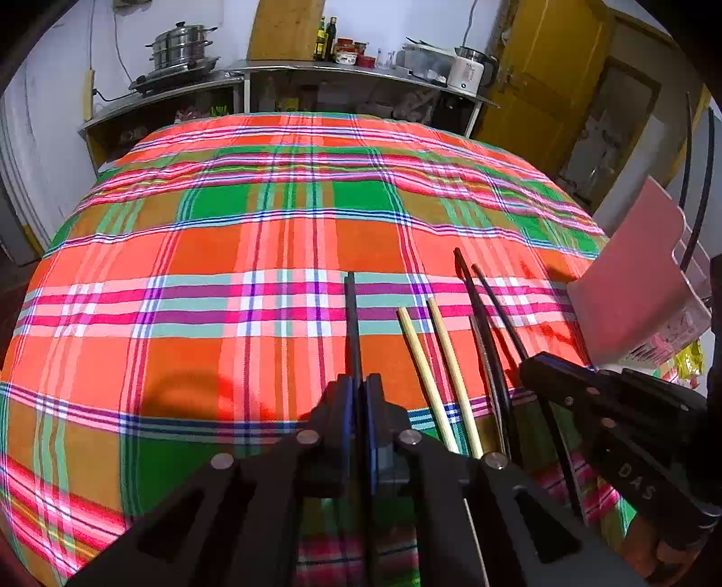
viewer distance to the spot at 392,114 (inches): 47.0
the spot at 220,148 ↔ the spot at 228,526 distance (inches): 12.9
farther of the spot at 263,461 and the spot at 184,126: spot at 184,126
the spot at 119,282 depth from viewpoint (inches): 5.1
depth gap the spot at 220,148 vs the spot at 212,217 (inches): 2.9
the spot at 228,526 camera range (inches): 1.9
